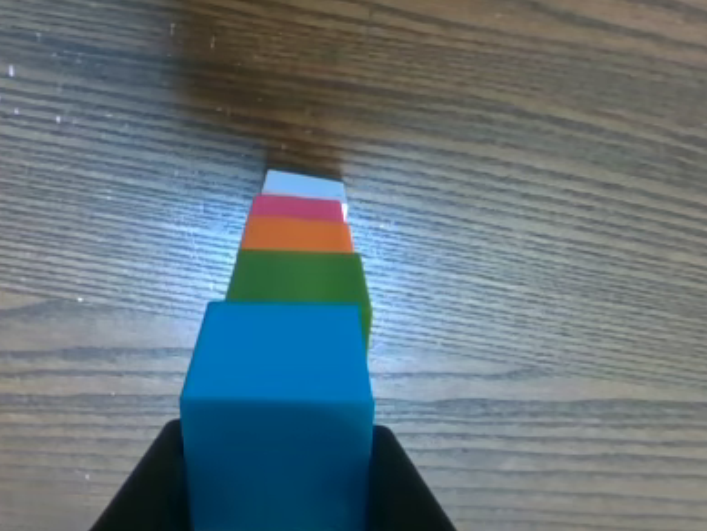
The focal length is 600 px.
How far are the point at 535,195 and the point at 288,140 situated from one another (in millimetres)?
84

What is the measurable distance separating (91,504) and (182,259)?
0.404ft

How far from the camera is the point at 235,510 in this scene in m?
0.07

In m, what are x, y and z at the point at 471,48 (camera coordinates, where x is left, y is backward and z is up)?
(-0.035, -0.189, 0.066)

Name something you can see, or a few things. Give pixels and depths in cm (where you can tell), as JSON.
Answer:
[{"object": "orange cube", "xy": [298, 230]}, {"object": "pale cube", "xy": [304, 180], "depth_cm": 19.3}, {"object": "blue cube", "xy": [278, 413], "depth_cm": 7.7}, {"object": "green cube", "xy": [300, 288], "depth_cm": 10.7}]

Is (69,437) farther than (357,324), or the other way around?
(69,437)

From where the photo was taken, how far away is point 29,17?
0.17 metres

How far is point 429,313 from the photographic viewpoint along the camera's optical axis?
0.725 ft

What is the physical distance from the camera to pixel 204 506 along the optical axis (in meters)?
0.08

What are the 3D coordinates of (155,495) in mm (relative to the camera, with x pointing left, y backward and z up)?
(24, -68, -27)

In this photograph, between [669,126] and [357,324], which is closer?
[357,324]

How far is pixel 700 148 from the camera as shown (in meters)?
0.21

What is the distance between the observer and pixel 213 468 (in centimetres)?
7.9

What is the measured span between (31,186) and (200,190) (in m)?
0.06

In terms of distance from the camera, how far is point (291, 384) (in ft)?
0.26

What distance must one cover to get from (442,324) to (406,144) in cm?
6.8

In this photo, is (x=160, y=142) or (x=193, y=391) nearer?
(x=193, y=391)

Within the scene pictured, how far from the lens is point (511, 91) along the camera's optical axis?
195mm
